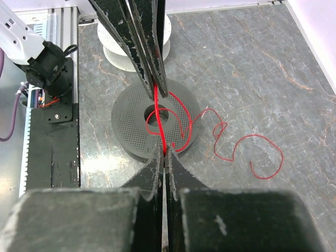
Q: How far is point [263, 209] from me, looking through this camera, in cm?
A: 3.2 cm or so.
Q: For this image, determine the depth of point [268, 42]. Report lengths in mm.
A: Around 638 mm.
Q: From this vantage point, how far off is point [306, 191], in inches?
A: The camera is 18.5 in from point [306, 191].
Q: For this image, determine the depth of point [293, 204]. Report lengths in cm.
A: Around 3.2 cm.
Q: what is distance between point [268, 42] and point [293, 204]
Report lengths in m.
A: approx 0.728 m
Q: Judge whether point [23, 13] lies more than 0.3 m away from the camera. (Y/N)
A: Y
